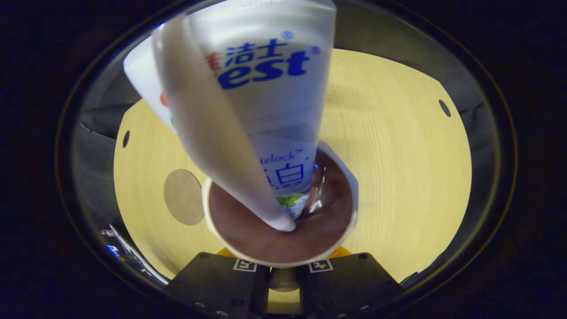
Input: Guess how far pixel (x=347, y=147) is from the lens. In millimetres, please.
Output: Looks like 146 mm.
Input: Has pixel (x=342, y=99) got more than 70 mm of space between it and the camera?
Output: yes
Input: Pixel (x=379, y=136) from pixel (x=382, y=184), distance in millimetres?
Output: I get 64 mm.
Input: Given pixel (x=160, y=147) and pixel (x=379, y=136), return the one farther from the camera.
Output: pixel (x=160, y=147)
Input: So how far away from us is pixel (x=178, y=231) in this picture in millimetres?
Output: I'd estimate 175 mm.
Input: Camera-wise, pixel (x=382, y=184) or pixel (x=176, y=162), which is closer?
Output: Pixel (x=382, y=184), I think.
